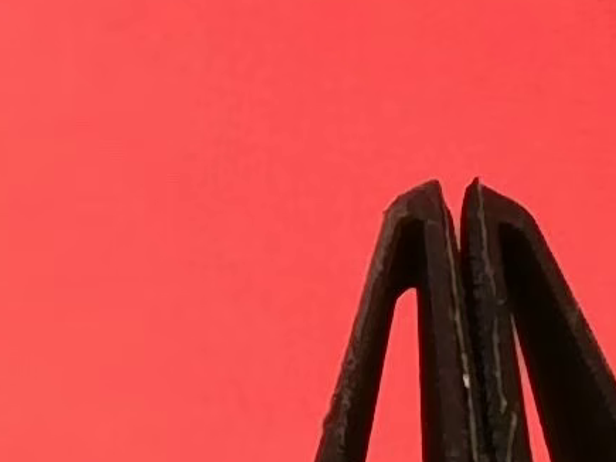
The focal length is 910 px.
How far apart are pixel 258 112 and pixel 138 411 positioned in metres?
0.08

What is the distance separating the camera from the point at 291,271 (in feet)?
0.68

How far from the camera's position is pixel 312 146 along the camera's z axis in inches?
7.80

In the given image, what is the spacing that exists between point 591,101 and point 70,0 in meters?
0.12

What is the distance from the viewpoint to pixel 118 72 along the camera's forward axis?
0.21 meters

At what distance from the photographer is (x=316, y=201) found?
200mm

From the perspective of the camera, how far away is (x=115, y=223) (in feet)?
0.72

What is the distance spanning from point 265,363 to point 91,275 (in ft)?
0.16

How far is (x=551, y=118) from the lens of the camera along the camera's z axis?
0.17 meters

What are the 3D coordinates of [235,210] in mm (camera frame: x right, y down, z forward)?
(-16, -5, 209)

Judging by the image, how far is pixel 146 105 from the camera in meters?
0.21

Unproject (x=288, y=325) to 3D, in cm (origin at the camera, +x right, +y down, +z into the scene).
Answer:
(-0.4, 2.2, 20.9)

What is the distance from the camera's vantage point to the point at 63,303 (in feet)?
0.75

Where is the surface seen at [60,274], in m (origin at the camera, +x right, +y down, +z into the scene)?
(-0.060, 0.011, 0.228)

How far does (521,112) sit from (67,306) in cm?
12.2

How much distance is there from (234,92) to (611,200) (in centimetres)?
8.4

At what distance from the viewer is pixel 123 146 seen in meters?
0.22

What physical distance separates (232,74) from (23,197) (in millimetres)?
65
